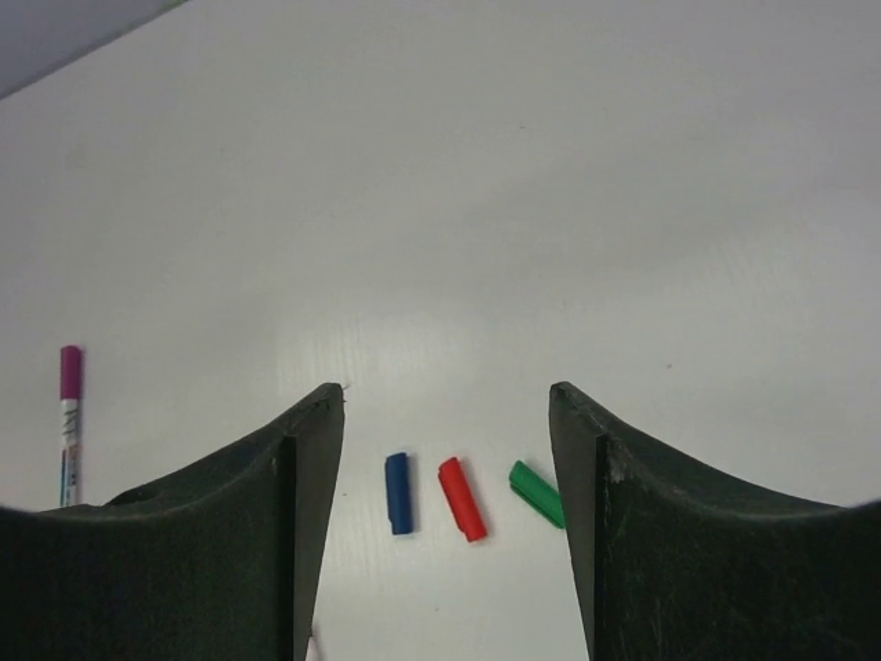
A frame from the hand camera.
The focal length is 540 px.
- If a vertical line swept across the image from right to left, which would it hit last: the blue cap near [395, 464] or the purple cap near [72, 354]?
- The purple cap
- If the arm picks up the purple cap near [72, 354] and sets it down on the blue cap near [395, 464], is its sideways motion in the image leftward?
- No
